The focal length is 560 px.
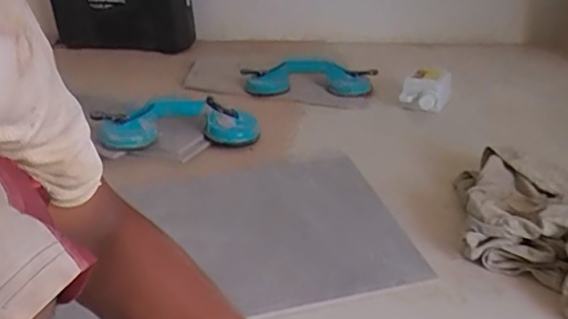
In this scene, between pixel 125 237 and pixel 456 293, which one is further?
pixel 456 293

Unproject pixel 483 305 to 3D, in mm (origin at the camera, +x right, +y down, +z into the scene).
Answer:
(256, 188, 715)

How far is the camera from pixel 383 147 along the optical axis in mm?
1231

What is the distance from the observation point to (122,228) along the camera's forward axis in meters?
0.446

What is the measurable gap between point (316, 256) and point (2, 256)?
24.12 inches

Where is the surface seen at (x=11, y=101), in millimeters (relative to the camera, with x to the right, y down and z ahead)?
(-129, -28, 264)

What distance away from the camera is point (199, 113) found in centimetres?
113.5

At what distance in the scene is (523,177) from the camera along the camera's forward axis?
87.2 cm

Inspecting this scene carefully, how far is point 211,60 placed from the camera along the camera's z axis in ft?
5.515

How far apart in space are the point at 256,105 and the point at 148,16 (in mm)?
603

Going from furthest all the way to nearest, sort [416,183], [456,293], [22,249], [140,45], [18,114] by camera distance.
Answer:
[140,45] → [416,183] → [456,293] → [18,114] → [22,249]

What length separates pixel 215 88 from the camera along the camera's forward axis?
1.526 m

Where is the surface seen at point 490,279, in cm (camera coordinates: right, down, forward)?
(27.8, 16.1, 74.8)

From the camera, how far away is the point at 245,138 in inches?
44.37

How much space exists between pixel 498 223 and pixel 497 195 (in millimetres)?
108

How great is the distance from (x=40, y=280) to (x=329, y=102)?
3.851 ft

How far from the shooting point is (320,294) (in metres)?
0.758

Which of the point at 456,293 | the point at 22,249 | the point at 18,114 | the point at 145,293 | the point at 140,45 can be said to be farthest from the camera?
the point at 140,45

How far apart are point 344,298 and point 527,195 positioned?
1.100ft

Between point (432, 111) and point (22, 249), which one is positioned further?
point (432, 111)

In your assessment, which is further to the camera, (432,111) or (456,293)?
(432,111)

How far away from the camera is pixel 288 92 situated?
1425 mm

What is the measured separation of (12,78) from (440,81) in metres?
0.997
